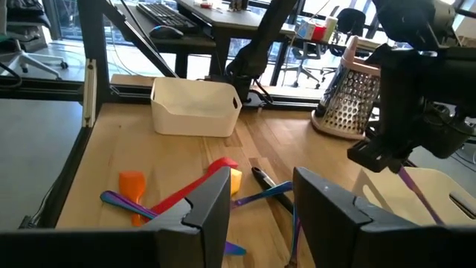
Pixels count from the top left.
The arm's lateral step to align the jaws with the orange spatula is 0.199 m to the left.
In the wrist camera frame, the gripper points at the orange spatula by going down.
